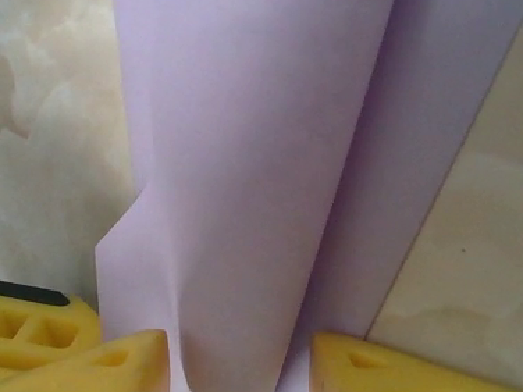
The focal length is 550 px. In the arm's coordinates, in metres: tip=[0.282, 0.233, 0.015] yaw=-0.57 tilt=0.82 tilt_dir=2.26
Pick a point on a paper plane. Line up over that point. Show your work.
Paper plane: at (284, 91)
Spot straight below the gripper: (246, 358)
Error right in the image ~ 0.009 m
Error up in the image ~ 0.046 m
Image right, in the arm's axes = (cos(yaw), sin(yaw)) = (cos(-0.57), sin(-0.57)) = (0.842, -0.540)
Image up, in the arm's axes = (-sin(yaw), cos(yaw)) = (0.540, 0.842)
Move = error right * image right + error up * image up = 0.009 * (0.842, -0.540) + 0.046 * (0.540, 0.842) = (0.032, 0.034) m
Target = tip + move = (0.282, 0.233) + (0.032, 0.034) = (0.314, 0.267) m
Length of the move = sqrt(0.032**2 + 0.034**2) = 0.047 m
Already lined up (within 0.02 m)? 0.047 >= 0.02, so no
